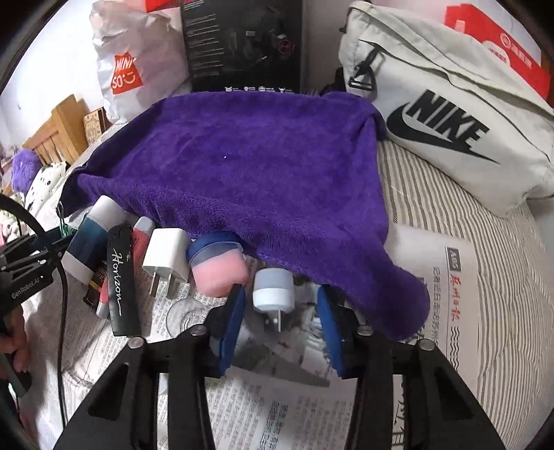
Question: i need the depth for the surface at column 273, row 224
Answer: 119 millimeters

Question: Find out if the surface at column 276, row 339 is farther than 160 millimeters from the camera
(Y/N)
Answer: N

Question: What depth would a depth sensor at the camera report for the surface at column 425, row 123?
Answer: 172 millimeters

